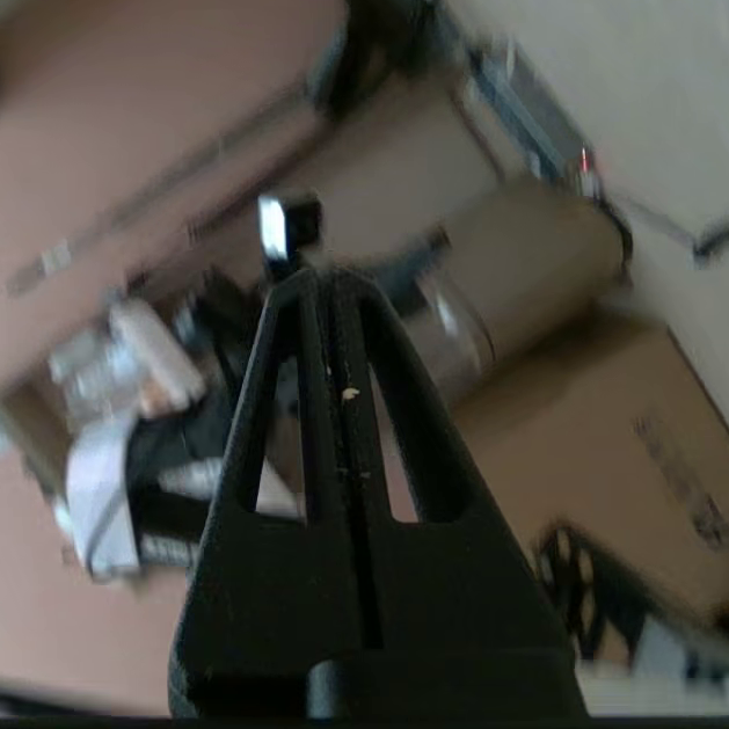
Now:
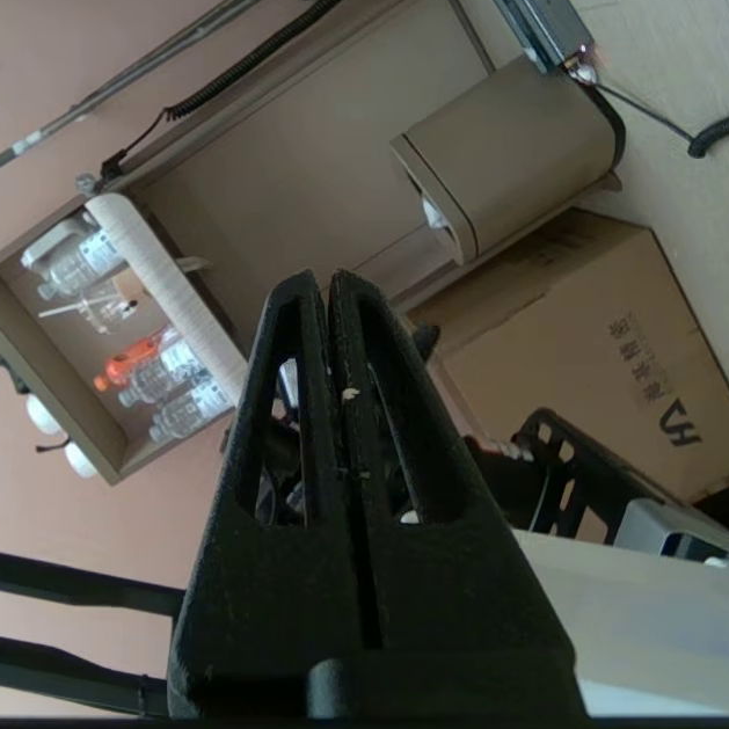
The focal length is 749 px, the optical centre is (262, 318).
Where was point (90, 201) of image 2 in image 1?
[114, 307]
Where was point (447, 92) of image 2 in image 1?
[458, 199]
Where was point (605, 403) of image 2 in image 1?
[635, 503]
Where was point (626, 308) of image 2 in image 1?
[649, 406]
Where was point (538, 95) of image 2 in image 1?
[544, 200]
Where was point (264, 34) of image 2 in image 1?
[280, 150]
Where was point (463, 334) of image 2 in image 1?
[485, 430]
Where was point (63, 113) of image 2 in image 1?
[90, 228]
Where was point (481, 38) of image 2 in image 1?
[488, 148]
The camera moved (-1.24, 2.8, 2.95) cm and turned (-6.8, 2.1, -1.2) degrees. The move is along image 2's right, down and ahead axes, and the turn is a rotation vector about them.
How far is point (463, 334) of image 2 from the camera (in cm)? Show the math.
In image 1: (485, 430)
Lens distortion: small
Corrected for the turn = (485, 430) rotated by (6.8, -2.1, 1.2) degrees = (452, 344)
Parallax in x = 452 - 463 = -11 px
Pixels from centre = 452 - 262 = 190 px
Depth = (focal length · move right - pixels from centre · move ahead) / parallax = (749 · (-1.24) - 190 · 2.95) / (-11) = (-928.76 - 560.5) / (-11) = -1489.26 / (-11) = 135.4 cm
